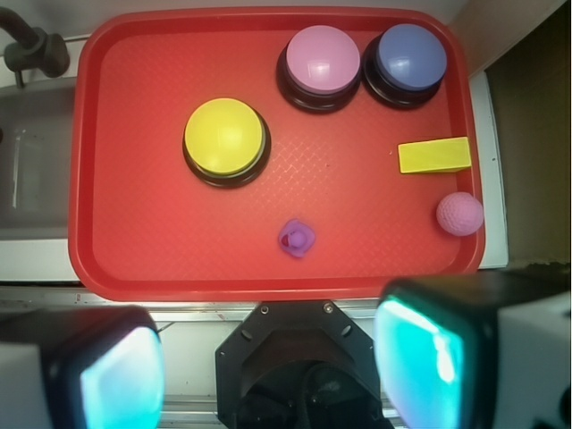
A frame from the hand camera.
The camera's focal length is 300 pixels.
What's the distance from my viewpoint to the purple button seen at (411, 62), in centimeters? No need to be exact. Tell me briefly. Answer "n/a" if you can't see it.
27 cm or so.

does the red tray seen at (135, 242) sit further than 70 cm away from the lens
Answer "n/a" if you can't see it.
No.

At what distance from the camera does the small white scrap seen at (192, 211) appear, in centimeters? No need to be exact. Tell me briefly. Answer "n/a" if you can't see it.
n/a

